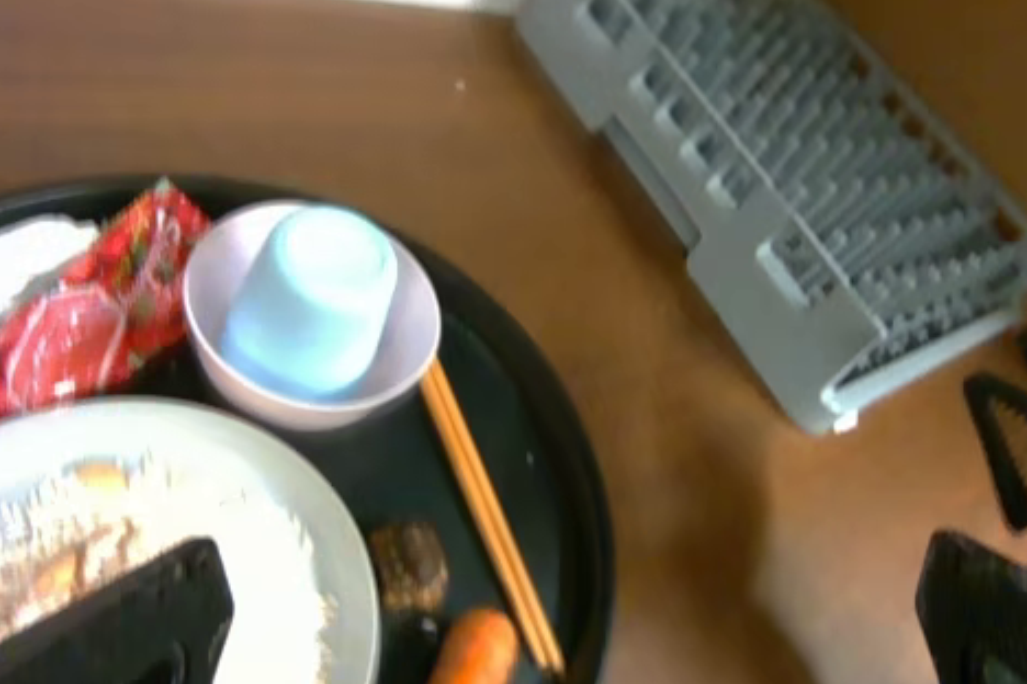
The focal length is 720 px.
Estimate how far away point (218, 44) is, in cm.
48.4
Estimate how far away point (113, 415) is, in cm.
29.4
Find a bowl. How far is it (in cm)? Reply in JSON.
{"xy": [222, 255], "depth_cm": 33.9}
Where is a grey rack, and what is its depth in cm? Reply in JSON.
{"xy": [872, 257], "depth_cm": 63.9}
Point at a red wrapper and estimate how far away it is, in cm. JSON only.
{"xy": [77, 340], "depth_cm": 30.7}
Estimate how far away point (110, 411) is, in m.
0.29
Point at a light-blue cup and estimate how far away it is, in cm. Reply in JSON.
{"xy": [306, 316], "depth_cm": 30.4}
